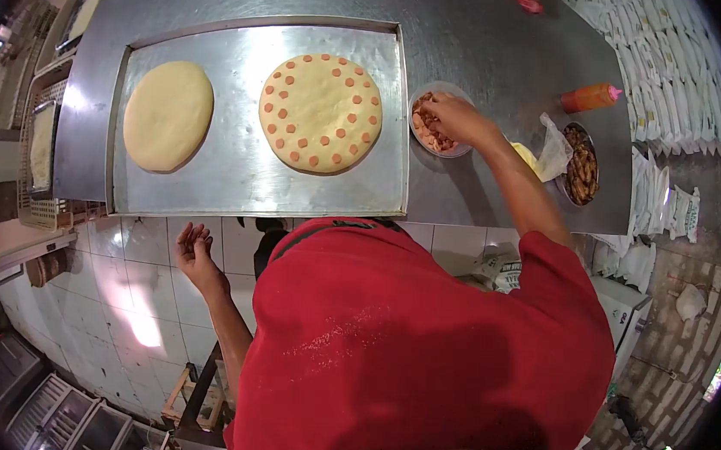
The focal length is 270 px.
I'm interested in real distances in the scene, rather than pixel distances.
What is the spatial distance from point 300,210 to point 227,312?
24.5 cm

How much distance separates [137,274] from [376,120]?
5.636 ft

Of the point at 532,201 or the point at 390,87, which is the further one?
the point at 390,87

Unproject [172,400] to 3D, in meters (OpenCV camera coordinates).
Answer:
(-1.130, 1.102, 1.041)

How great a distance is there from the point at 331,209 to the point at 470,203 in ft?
1.051

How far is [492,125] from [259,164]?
45.0 cm

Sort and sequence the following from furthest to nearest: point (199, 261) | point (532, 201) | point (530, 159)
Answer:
point (530, 159)
point (199, 261)
point (532, 201)

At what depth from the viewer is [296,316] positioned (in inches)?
10.54

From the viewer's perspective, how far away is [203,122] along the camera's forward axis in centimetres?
43.6

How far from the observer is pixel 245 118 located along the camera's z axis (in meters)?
0.473

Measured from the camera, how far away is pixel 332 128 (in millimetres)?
473

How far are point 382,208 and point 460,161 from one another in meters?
0.211

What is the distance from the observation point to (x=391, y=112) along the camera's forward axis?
1.722ft

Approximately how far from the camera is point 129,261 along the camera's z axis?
120.3cm

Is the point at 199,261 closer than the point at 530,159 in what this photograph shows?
Yes

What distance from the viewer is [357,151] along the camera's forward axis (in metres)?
0.495

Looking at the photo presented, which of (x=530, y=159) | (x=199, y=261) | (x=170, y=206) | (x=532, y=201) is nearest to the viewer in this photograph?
(x=532, y=201)

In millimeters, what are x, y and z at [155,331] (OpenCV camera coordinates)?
(-1431, 772, 1338)

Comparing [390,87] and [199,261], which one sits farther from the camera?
[390,87]

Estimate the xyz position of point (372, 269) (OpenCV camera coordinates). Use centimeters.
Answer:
(1.3, 4.7, 28.1)

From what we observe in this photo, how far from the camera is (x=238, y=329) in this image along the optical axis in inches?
16.34

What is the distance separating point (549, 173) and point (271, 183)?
659 mm

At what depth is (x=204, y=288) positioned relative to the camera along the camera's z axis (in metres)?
0.395
